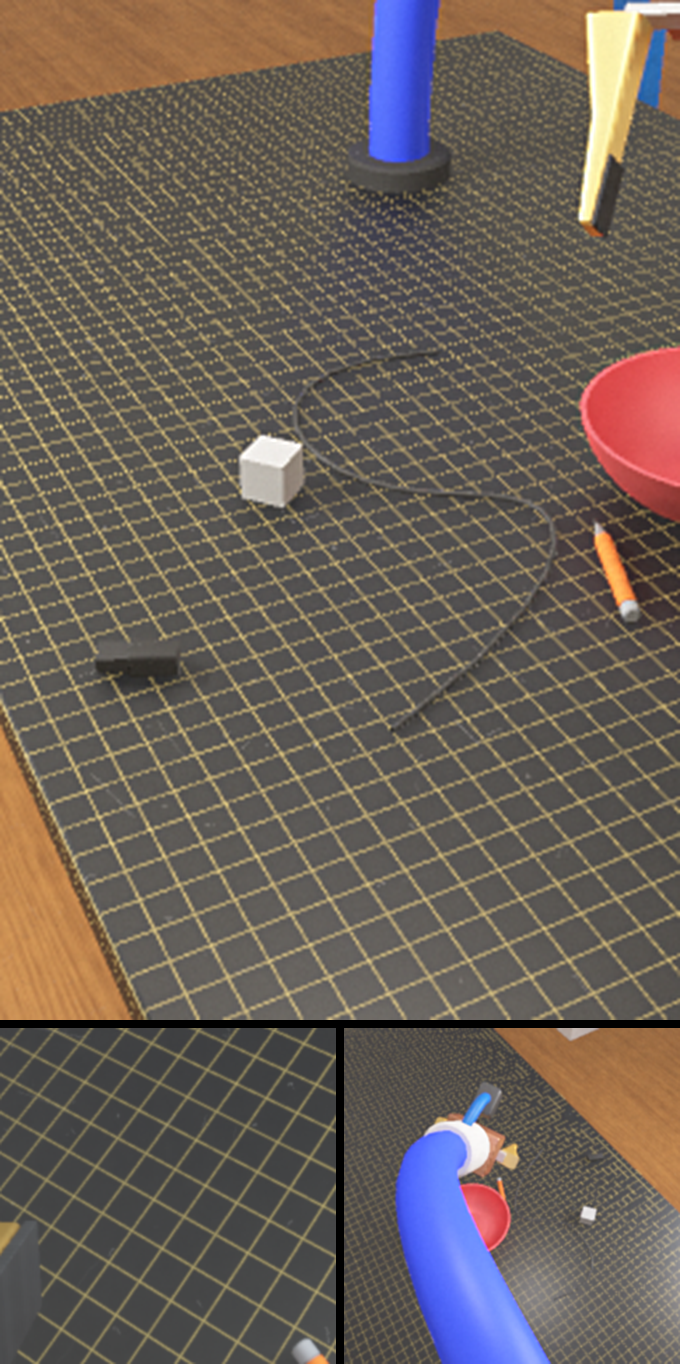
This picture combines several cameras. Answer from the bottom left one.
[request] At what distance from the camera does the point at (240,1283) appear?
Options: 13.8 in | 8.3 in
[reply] 13.8 in
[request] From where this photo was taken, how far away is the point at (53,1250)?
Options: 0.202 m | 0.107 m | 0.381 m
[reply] 0.381 m
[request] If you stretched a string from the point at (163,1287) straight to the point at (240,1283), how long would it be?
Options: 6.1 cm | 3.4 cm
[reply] 3.4 cm
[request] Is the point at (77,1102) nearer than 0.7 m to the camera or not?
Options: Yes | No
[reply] Yes
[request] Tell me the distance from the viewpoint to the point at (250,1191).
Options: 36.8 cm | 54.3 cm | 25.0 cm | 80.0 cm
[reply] 36.8 cm
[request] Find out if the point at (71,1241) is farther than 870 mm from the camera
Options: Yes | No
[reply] No
